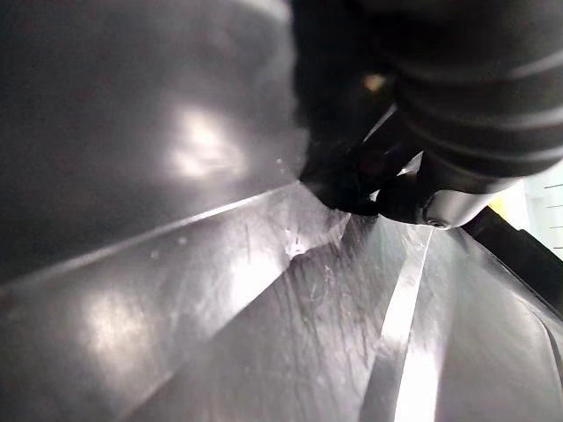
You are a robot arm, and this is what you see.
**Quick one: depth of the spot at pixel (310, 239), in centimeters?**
Around 9.2 centimeters.

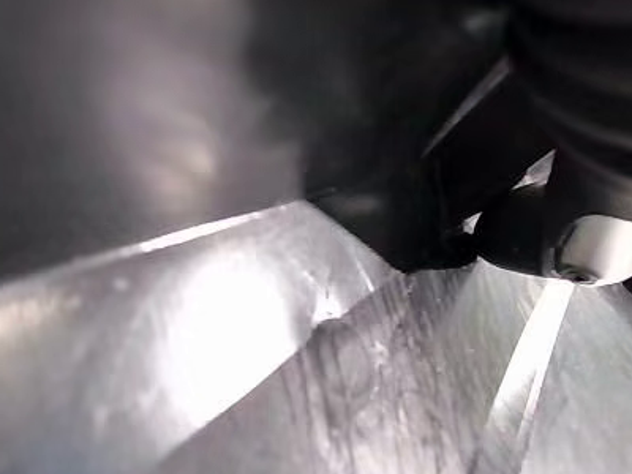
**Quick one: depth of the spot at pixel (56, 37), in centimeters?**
Around 5.4 centimeters.

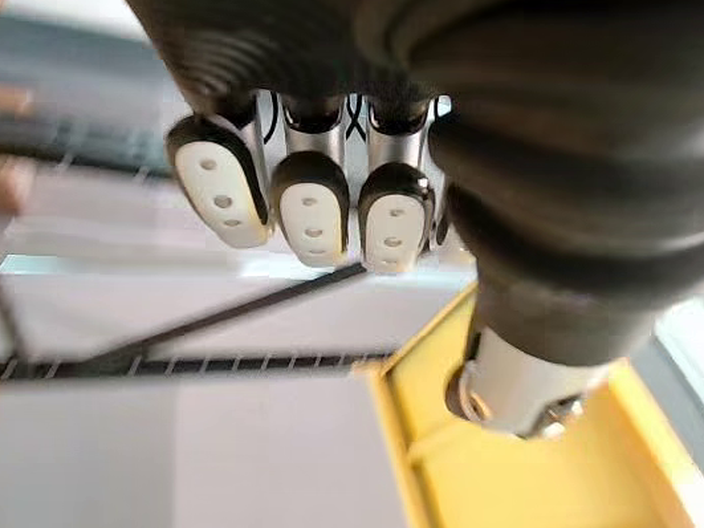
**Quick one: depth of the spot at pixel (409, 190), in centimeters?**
Around 10.5 centimeters.

